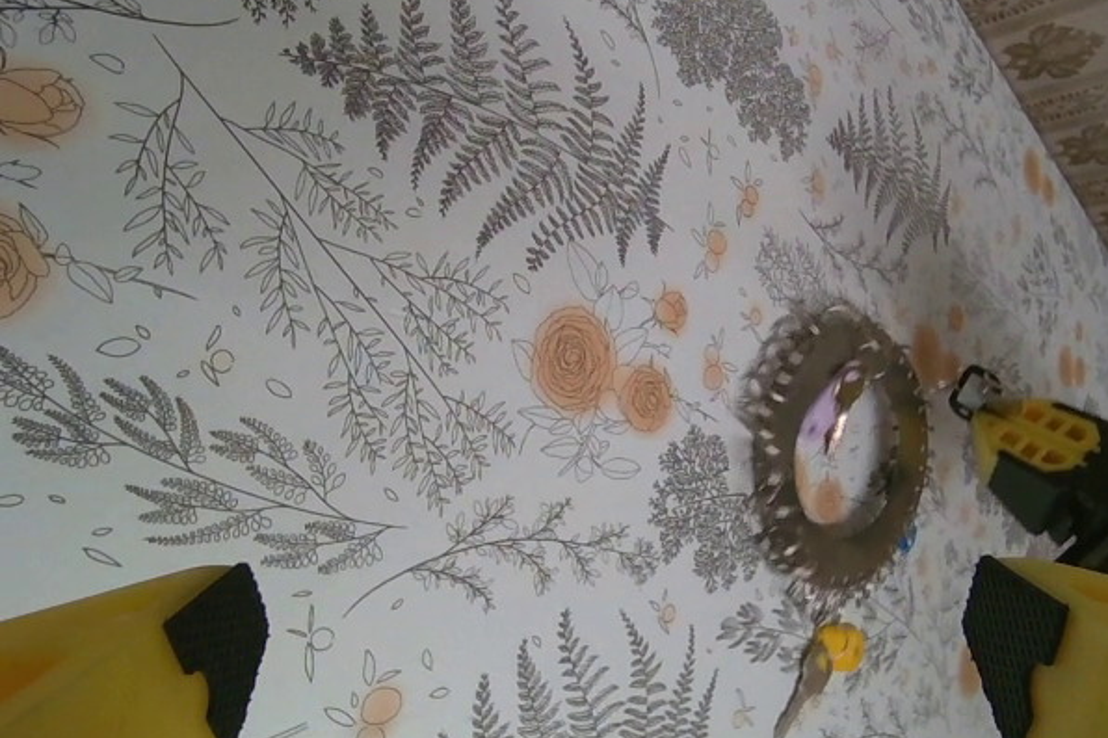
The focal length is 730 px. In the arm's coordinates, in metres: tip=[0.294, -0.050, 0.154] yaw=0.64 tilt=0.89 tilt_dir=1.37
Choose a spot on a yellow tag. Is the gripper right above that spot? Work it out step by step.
Yellow tag: pixel (841, 645)
Spot straight below the gripper: (264, 497)
Offset right in the picture ≈ 0.291 m
Offset up in the picture ≈ -0.105 m
Picture right, in the arm's axes = (cos(yaw), sin(yaw)) = (cos(0.64), sin(0.64)) = (0.802, 0.597)
Picture up, in the arm's axes = (-sin(yaw), cos(yaw)) = (-0.597, 0.802)
Move = offset right * picture right + offset up * picture up = 0.291 * (0.802, 0.597) + (-0.105) * (-0.597, 0.802) = (0.296, 0.090) m
New position = tip + move = (0.294, -0.050) + (0.296, 0.090) = (0.590, 0.040) m
Distance to move = sqrt(0.296^2 + 0.090^2) = 0.309 m
Lined up (within 0.02 m)? 0.309 >= 0.02, so no
